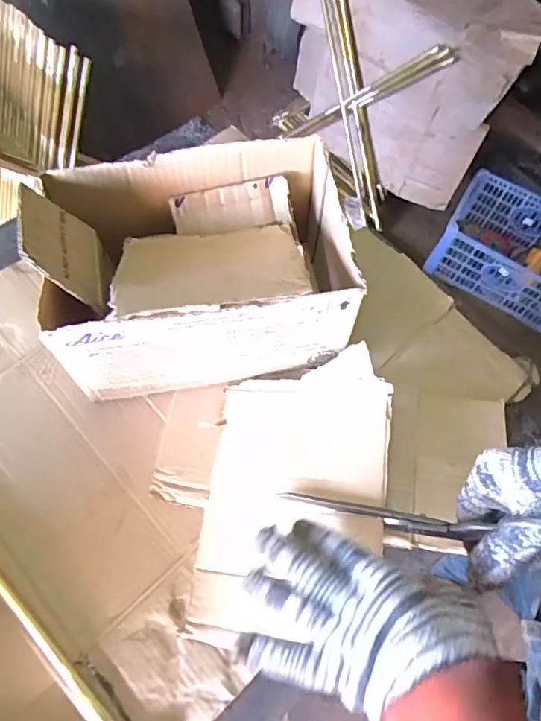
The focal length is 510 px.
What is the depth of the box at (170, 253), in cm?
51.2
